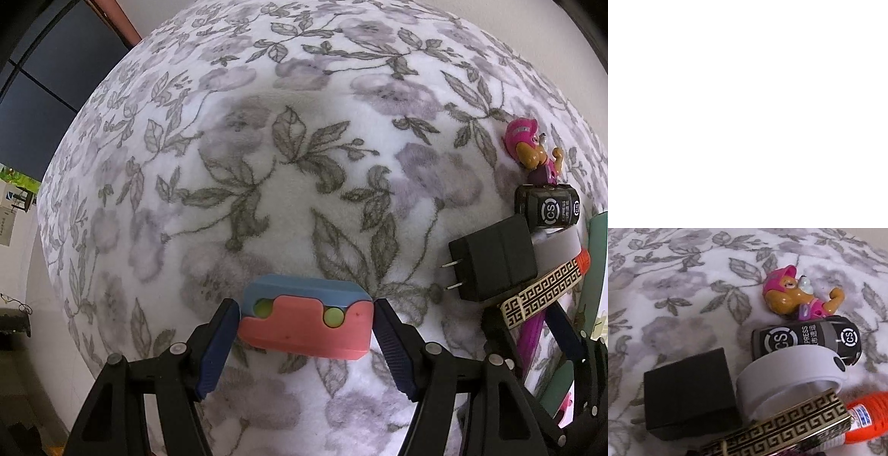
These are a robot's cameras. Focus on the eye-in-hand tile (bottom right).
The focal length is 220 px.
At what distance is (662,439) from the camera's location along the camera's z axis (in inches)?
4.42

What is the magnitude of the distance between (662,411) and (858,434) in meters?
0.110

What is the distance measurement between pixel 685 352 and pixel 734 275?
4.14 inches

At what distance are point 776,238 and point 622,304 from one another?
21.5 cm

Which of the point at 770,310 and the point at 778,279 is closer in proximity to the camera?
the point at 778,279

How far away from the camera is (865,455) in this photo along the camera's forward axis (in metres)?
0.112

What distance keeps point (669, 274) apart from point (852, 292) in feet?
0.645

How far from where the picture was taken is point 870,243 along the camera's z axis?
1.037ft

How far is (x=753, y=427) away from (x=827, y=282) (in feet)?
0.588

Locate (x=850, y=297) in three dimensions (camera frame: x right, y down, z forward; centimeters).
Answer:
(10.4, -5.1, 20.7)

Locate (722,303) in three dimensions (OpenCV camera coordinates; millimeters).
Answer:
(-23, -35, 193)

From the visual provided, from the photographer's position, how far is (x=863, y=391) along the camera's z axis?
0.460 ft

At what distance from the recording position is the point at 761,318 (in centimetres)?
18.1

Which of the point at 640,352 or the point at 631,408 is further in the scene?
the point at 640,352

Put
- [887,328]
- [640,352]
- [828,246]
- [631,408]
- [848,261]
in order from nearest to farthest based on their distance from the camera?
[631,408] < [640,352] < [887,328] < [848,261] < [828,246]

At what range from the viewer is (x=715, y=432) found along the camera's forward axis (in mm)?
119

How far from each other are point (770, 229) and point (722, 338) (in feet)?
0.759

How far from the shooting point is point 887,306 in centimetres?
20.4

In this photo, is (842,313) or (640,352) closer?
(640,352)

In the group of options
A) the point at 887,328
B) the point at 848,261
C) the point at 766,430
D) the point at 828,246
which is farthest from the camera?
the point at 828,246

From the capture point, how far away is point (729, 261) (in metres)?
0.243

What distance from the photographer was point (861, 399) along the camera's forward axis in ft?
0.387

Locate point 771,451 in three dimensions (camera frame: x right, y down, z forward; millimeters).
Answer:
(11, 50, 91)
